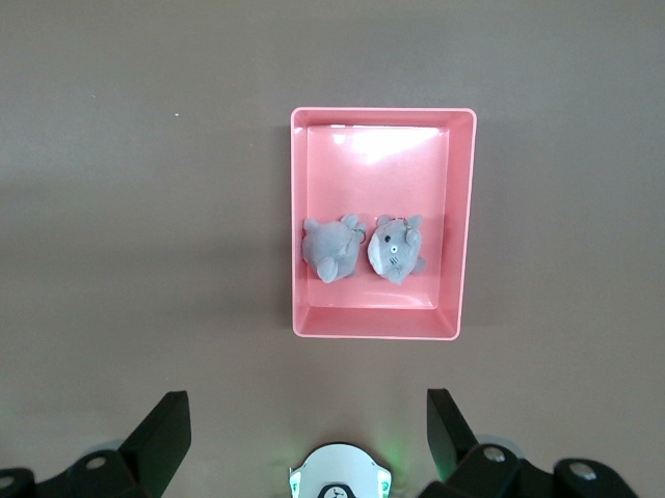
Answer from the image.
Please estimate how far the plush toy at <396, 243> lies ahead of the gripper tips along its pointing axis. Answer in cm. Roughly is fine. approximately 42 cm
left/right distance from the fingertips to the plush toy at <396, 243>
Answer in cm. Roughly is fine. 10 cm right
